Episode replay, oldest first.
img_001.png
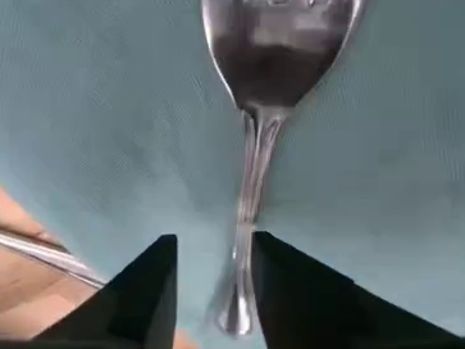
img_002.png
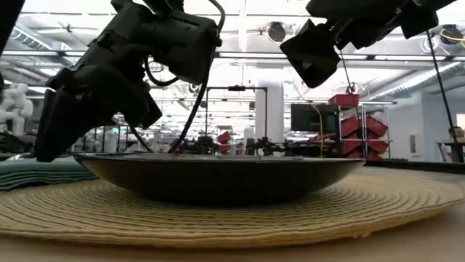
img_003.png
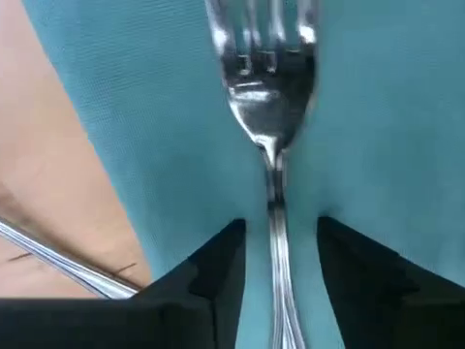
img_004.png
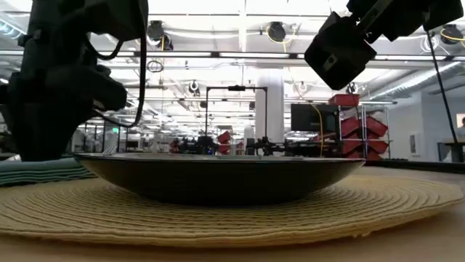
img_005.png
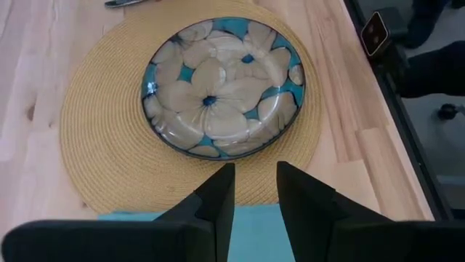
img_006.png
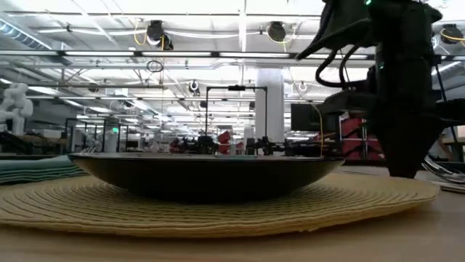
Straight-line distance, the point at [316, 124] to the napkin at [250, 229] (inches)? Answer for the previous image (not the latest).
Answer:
It's about 6.0 inches.
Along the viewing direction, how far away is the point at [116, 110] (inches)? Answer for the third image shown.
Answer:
The camera is 4.0 inches from the point at [116, 110].
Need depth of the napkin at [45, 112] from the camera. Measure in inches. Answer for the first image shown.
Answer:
4.0 inches, roughly.
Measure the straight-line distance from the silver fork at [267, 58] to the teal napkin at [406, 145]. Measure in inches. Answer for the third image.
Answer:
roughly 2.0 inches
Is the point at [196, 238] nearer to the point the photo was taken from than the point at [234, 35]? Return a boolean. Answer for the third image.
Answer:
false
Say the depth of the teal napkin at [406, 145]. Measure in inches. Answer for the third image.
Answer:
3.7 inches from the camera.
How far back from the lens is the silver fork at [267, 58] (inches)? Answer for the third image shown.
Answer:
Looks like 3.5 inches.
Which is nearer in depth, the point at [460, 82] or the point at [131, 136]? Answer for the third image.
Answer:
The closer one is the point at [460, 82].
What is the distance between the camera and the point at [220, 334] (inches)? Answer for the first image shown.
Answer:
I'd say 6.6 inches.
